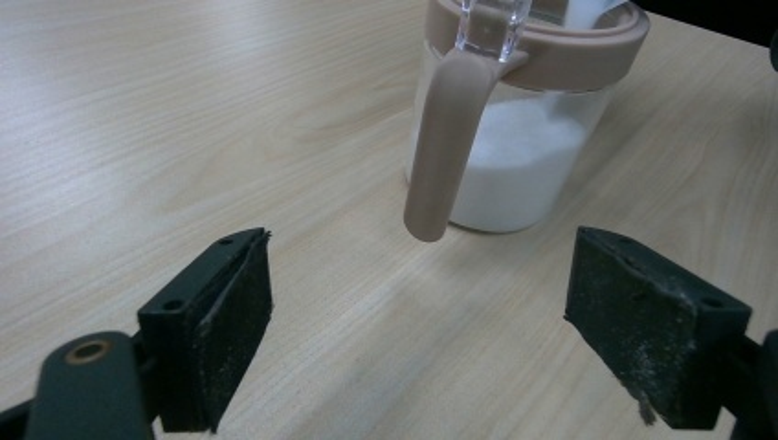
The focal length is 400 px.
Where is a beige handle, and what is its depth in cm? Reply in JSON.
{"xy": [468, 72], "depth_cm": 11.5}
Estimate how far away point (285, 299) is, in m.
0.159
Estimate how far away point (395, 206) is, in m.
0.200
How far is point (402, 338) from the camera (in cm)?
15.2
